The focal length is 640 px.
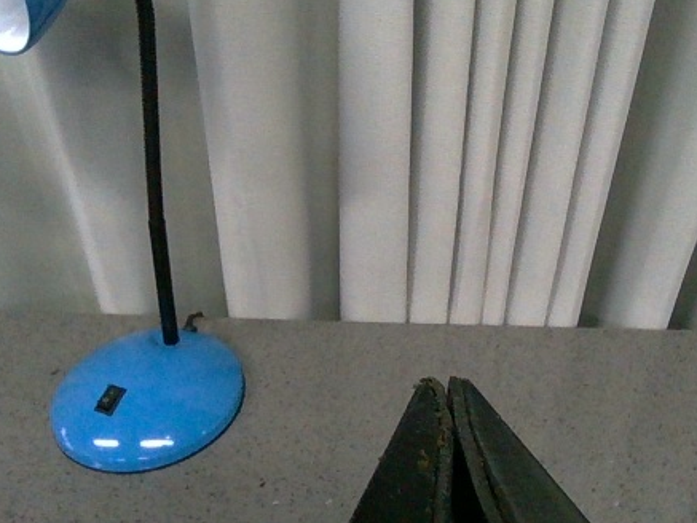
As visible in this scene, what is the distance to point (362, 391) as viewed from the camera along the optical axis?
1.617 ft

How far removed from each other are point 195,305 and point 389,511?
54.2 cm

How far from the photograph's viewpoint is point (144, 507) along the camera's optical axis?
1.347 ft

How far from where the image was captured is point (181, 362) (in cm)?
48.7

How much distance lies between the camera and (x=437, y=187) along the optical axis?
18.73 inches

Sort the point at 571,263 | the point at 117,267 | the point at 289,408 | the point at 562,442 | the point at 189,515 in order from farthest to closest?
1. the point at 117,267
2. the point at 571,263
3. the point at 289,408
4. the point at 562,442
5. the point at 189,515

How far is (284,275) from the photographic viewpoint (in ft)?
1.789

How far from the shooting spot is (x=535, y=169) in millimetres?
467

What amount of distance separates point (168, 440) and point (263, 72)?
0.260m

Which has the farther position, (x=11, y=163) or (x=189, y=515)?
(x=11, y=163)

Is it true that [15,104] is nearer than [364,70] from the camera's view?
No

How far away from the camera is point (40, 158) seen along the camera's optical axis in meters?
0.534

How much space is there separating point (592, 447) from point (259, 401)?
0.246m

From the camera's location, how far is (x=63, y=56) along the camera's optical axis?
445 millimetres

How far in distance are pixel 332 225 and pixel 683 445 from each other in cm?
32.0

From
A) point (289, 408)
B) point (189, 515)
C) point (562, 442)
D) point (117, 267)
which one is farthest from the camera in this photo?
point (117, 267)

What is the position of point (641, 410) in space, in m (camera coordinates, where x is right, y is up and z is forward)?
(0.222, -0.113, 0.471)

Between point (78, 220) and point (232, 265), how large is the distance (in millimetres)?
128

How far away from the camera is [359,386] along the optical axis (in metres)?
0.498

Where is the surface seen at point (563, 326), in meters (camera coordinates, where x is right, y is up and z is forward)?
(0.191, -0.057, 0.556)

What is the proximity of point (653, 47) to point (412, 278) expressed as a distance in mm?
254

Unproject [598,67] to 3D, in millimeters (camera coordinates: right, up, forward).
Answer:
(168, 130, 416)

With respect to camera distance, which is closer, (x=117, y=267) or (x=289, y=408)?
(x=289, y=408)
